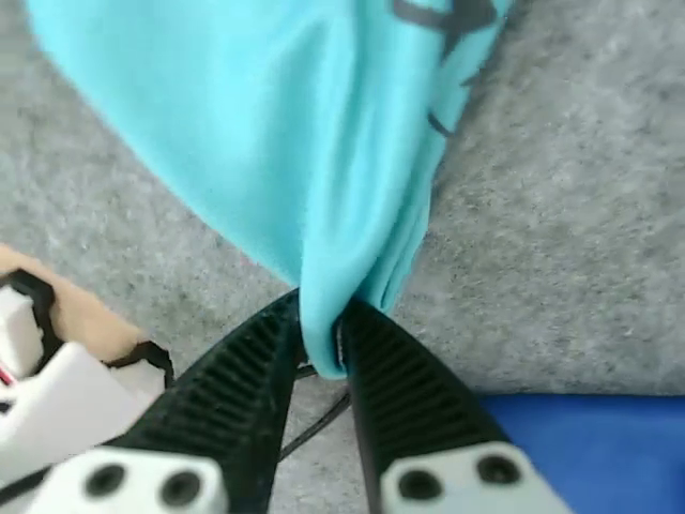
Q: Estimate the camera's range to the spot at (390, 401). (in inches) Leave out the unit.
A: 3.7
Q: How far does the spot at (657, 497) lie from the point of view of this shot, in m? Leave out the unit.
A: 0.186
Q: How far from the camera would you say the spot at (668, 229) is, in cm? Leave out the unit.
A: 15.0
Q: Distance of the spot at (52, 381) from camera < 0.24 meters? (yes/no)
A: Yes
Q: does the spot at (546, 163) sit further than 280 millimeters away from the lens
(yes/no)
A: No
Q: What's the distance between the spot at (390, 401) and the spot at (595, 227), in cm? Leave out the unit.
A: 9.7
